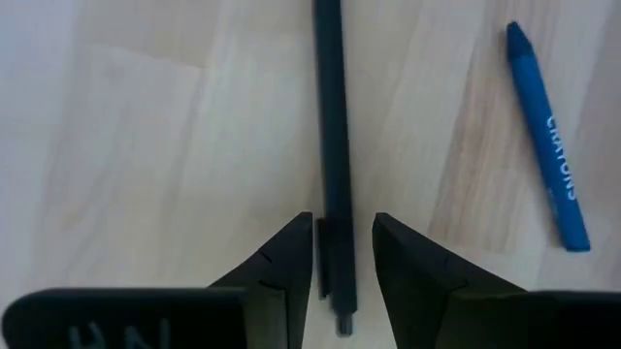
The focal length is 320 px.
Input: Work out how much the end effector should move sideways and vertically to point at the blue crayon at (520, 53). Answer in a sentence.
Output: 6.4 cm to the right and 5.9 cm up should do it.
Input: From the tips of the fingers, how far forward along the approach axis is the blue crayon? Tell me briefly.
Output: About 2.4 cm along the axis.
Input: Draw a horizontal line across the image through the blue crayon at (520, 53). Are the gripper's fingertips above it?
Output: No.
